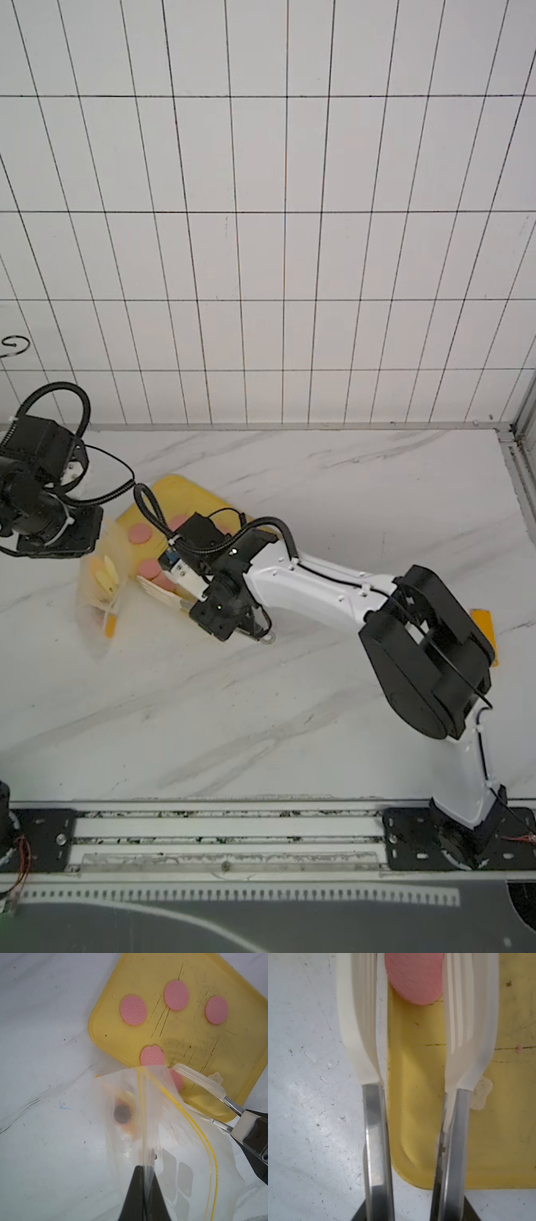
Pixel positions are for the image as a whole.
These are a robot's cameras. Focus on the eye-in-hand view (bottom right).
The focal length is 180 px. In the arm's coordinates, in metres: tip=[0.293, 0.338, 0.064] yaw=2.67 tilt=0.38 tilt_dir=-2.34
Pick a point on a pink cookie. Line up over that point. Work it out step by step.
Pink cookie: at (415, 971)
Where the gripper would land: (410, 1165)
Error right in the picture ≈ 0.001 m
Error up in the picture ≈ 0.122 m
Picture right, in the arm's axes = (cos(yaw), sin(yaw)) = (cos(2.67), sin(2.67)) = (-0.891, 0.454)
Picture up, in the arm's axes = (-sin(yaw), cos(yaw)) = (-0.454, -0.891)
Move = error right * picture right + error up * picture up = 0.001 * (-0.891, 0.454) + 0.122 * (-0.454, -0.891) = (-0.056, -0.108) m
Target = tip + move = (0.293, 0.338) + (-0.056, -0.108) = (0.237, 0.230) m
Length of the move = sqrt((-0.056)^2 + (-0.108)^2) = 0.122 m
Lined up before the move (within 0.02 m)? 0.122 >= 0.02, so no
